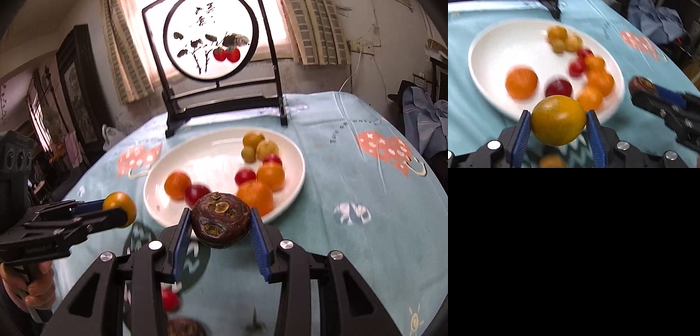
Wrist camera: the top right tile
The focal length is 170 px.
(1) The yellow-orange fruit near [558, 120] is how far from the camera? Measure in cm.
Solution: about 10.8 cm
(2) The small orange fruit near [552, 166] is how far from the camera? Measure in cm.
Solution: about 15.3 cm
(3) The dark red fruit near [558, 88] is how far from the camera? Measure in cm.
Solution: about 21.2 cm
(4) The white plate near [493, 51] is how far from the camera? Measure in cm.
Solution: about 27.4 cm
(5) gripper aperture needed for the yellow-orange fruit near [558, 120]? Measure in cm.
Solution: about 4.0 cm
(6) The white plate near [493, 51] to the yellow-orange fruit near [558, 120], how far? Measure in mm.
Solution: about 212 mm
